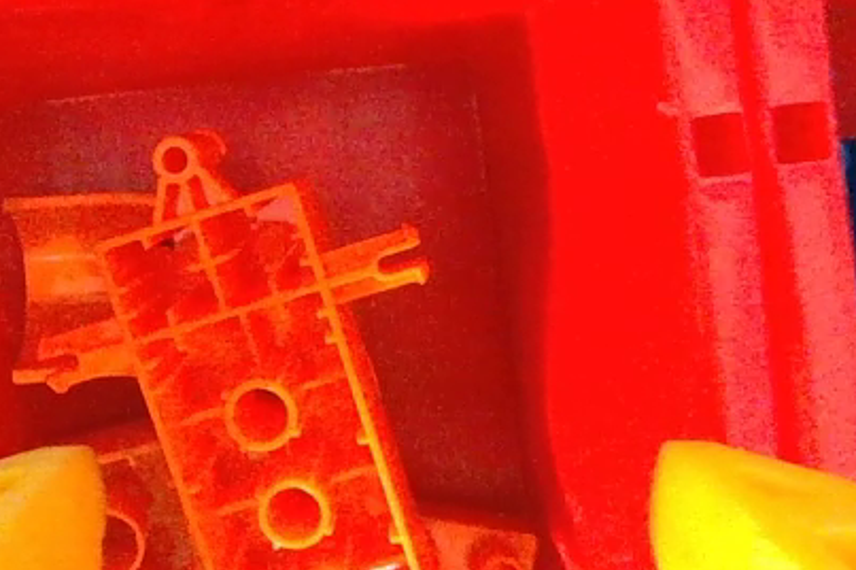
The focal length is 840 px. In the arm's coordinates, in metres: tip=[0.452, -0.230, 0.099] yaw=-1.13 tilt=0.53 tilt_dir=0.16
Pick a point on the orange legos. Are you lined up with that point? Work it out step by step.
Orange legos: at (255, 413)
Spot straight below the gripper: (340, 428)
Gap right in the image ~ -0.013 m
Gap up in the image ~ 0.003 m
Image right, in the arm's axes = (cos(yaw), sin(yaw)) = (cos(-1.13), sin(-1.13)) = (0.427, -0.904)
Image up, in the arm's axes = (-sin(yaw), cos(yaw)) = (0.904, 0.427)
Move = gap right * image right + gap up * image up = -0.013 * (0.427, -0.904) + 0.003 * (0.904, 0.427) = (-0.003, 0.013) m
Goal = tip + move = (0.452, -0.230) + (-0.003, 0.013) = (0.449, -0.217) m
Length of the move = sqrt((-0.003)**2 + 0.013**2) = 0.013 m
Lined up (within 0.02 m)? 0.013 < 0.02, so yes
